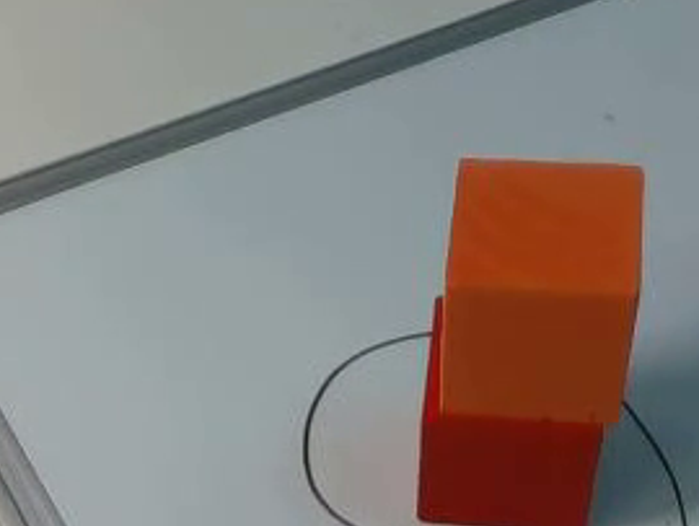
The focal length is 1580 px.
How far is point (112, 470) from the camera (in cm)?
49.9
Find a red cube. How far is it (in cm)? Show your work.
Location: (490, 472)
Opposite edges: (423, 409), (603, 429)
Size in the image = √((603 − 423)² + (429 − 409)²) = 181 px
Actual size ≈ 5.0 cm
Distance from the camera = focal length × actual size / size in the image = 1580 × 5.0 / 181 = 43.6 cm
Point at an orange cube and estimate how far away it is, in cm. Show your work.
Location: (550, 234)
Opposite edges: (531, 417), (552, 164)
Size in the image = √((552 − 531)² + (417 − 164)²) = 254 px
Actual size ≈ 6.8 cm
Distance from the camera = focal length × actual size / size in the image = 1580 × 6.8 / 254 = 42.3 cm
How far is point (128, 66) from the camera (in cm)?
64.7
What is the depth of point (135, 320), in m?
0.54
